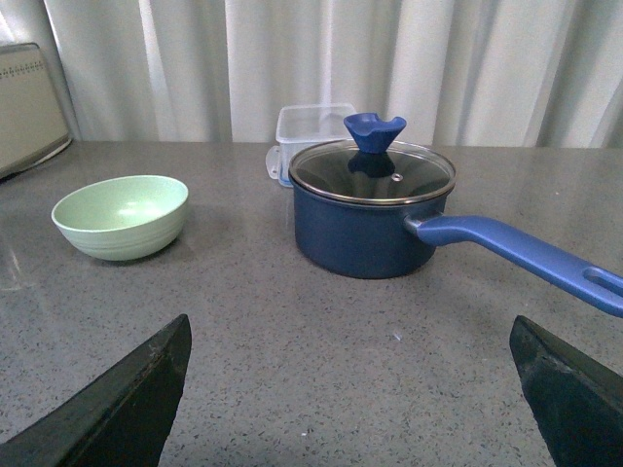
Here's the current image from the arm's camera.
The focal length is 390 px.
the long blue handle near column 594, row 284 forward distance from tips along the gripper's pointing direction (inches): 4.3
TCP lateral offset to the long blue handle near column 594, row 284 (inches; positive means right): +6.3
